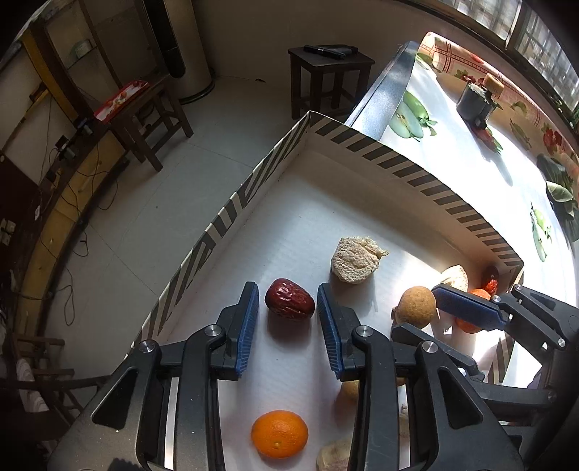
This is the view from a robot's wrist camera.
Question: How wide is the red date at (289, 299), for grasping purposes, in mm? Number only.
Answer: 19

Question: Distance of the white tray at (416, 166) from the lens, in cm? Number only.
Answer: 12.7

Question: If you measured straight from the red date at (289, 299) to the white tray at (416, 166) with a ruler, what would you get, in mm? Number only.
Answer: 118

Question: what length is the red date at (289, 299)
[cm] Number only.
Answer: 2.8

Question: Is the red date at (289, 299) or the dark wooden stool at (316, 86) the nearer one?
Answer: red date

